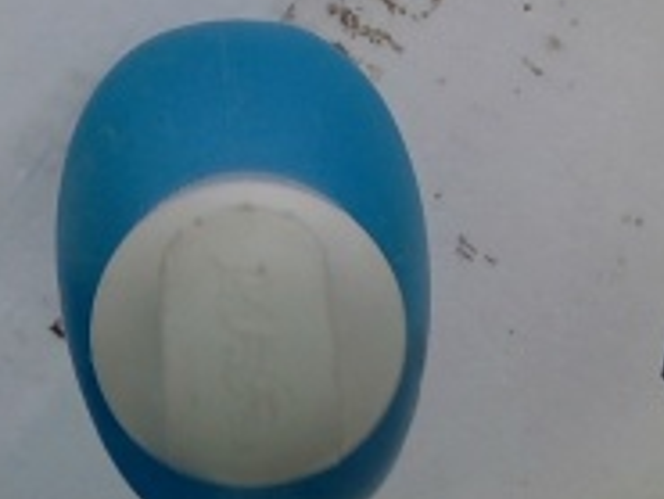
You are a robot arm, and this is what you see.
**From the camera, how far is the spot at column 235, row 454?**
Roughly 88 mm from the viewpoint.

**I want to know how far the spot at column 482, row 260 is from the spot at column 159, row 8.**
141 mm or so.

**Camera distance of the spot at column 274, row 335?**
Estimated at 85 mm.

**Please report the distance between the lens and the spot at column 378, row 317.**
I'd say 89 mm.

**How far back from the lens is the spot at column 482, row 260?**
The camera is 282 mm from the spot at column 482, row 260.

**How far would I have to move to get from the spot at column 550, row 497 to the spot at column 274, row 335 in a straight line?**
roughly 246 mm

**What's the distance to the spot at column 159, row 8 from the camera position?**
251 mm, roughly.

